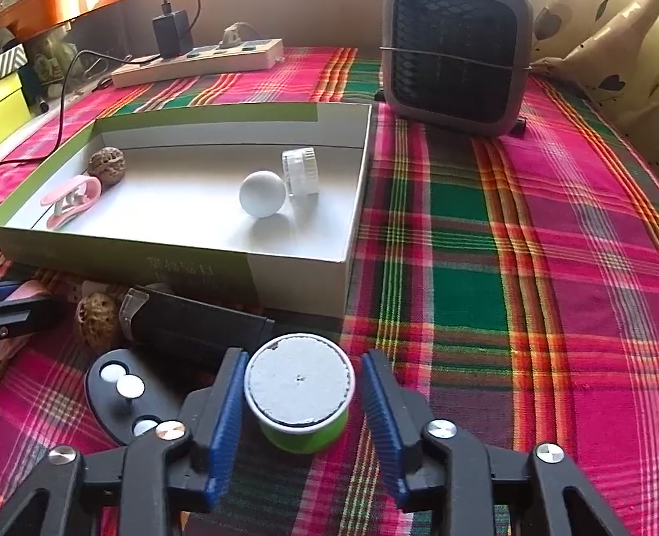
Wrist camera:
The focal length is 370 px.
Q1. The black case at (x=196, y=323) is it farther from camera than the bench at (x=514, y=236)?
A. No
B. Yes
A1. A. No

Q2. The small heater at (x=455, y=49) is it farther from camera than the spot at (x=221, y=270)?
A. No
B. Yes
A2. B. Yes

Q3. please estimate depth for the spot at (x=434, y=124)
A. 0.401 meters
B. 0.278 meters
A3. B. 0.278 meters

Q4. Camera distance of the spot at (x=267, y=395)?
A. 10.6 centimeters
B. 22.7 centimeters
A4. A. 10.6 centimeters

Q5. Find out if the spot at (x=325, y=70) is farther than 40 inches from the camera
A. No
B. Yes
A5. A. No

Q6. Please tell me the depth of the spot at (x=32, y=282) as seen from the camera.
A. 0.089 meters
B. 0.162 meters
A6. B. 0.162 meters

